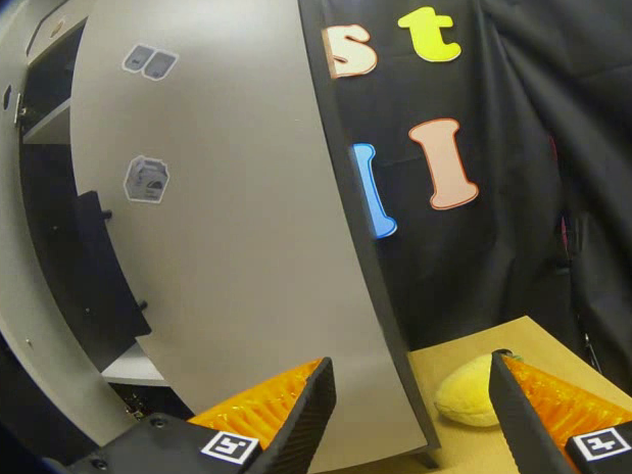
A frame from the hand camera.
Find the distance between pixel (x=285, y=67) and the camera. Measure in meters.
0.242 meters.

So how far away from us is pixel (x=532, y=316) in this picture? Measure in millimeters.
941 millimeters.

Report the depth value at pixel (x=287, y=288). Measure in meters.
0.282 meters.

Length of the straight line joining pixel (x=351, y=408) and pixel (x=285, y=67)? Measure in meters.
0.383 meters.

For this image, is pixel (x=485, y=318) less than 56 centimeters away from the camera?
No.

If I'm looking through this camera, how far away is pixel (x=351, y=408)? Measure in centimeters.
31.4 centimeters.

